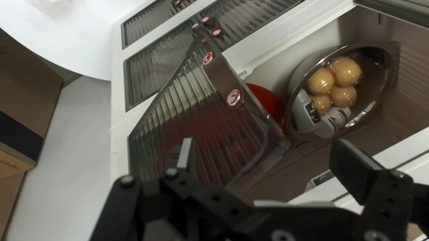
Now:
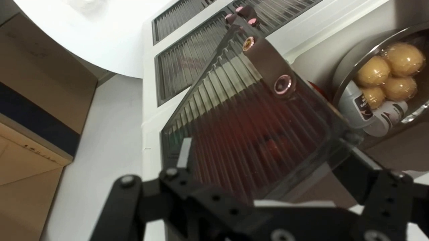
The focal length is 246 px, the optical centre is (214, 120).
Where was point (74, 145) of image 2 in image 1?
[37, 149]
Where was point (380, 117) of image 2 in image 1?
[327, 122]
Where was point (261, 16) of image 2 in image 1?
[225, 28]
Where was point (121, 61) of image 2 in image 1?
[89, 63]
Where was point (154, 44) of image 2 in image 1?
[123, 48]
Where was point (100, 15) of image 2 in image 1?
[66, 16]
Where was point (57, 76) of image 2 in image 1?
[18, 76]
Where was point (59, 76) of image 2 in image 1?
[20, 77]
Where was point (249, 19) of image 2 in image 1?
[214, 30]
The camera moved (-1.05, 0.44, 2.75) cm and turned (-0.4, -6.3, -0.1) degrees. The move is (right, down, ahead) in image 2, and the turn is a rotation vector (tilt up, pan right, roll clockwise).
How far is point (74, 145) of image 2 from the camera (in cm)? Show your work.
Match in image 1: (37, 149)
Lens distortion: small
Corrected for the turn = (37, 149) rotated by (0.4, 6.3, 0.1) degrees = (75, 145)
Parallax in x = 75 - 74 = 1 px, too small to triangulate
Depth by eye ≈ 117.1 cm
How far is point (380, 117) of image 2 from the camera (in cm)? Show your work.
Match in image 1: (327, 122)
Lens distortion: small
Corrected for the turn = (327, 122) rotated by (0.4, 6.3, 0.1) degrees = (362, 121)
Parallax in x = 362 - 380 = -18 px
Pixels from centre = 362 - 214 = 148 px
Depth = (focal length × move right - pixels from centre × move ahead) / parallax = (246 × (-1.05) - 148 × 2.75) / (-18) = (-258.3 - 407) / (-18) = -665.3 / (-18) = 37.0 cm
